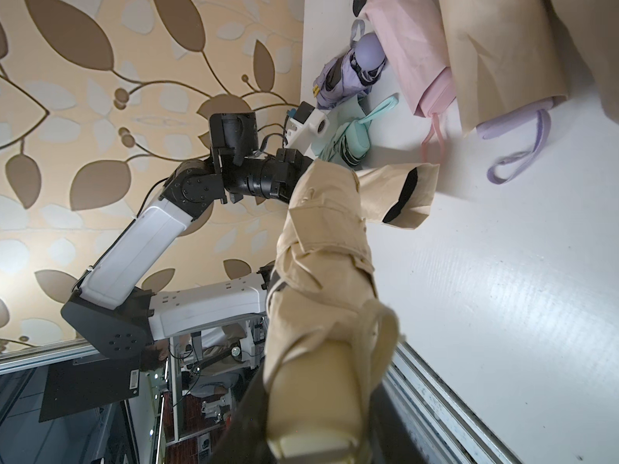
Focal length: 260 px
(1) How far does the spot at (260,304) lie from the point of view of this shot? Use mm. Digits only.
Solution: 519
(2) Estimate the depth separation of the spot at (51,322) relative to the spot at (160,45). Use mm. Digits only.
Solution: 127
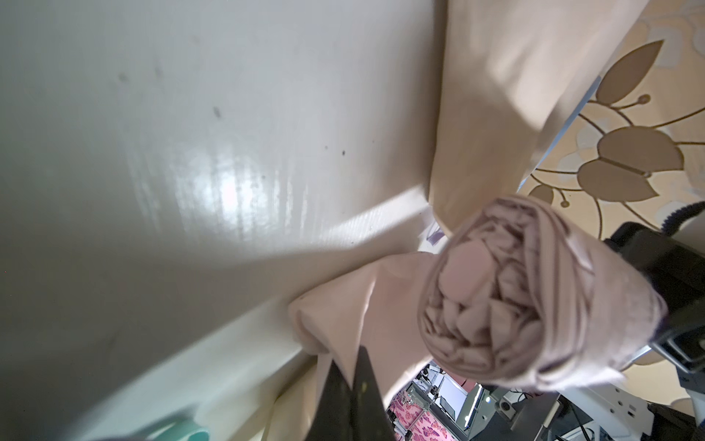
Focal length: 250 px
(3) How far does the spot at (595,404) lie from the point of view of this shot? Use mm. Digits only.
Solution: 390
(4) Estimate the depth separation of the spot at (611,405) relative to the spot at (213,106). Use mm. Digits only.
Solution: 344
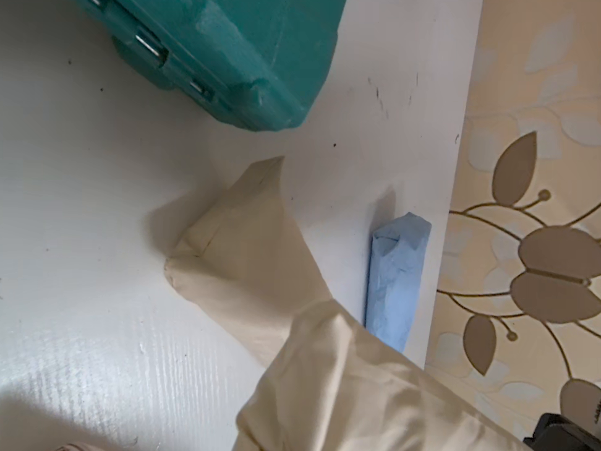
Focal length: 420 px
(5) How far does the spot at (523,284) lie from the point of view of this shot? Use mm. Digits only.
Solution: 688
